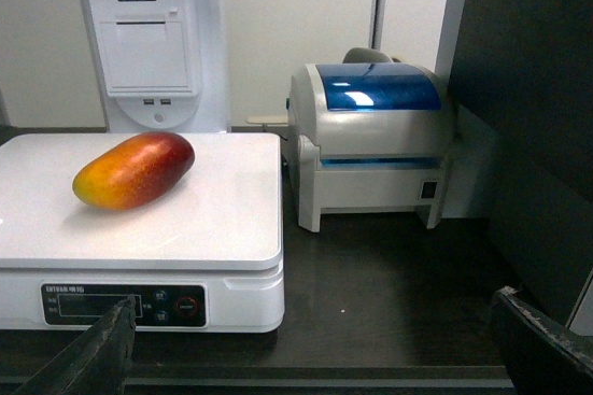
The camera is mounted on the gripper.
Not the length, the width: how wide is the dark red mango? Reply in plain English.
I'd estimate 58 mm.
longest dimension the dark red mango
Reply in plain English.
About 111 mm, I think.
